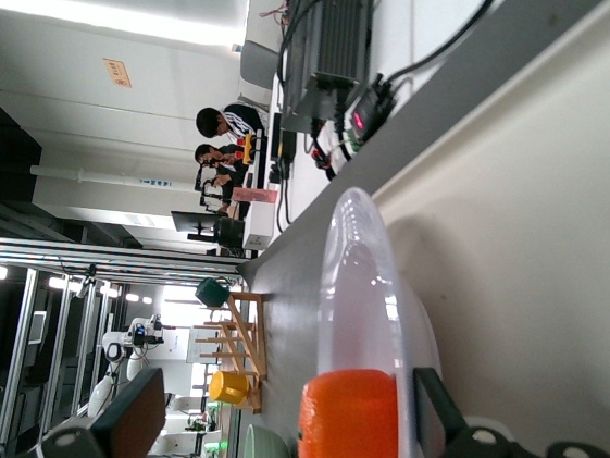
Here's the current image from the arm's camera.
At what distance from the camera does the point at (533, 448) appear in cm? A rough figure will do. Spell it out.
Fifteen centimetres
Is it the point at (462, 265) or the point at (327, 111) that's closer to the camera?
The point at (462, 265)
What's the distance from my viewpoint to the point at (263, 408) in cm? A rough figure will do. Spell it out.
Eighty-seven centimetres
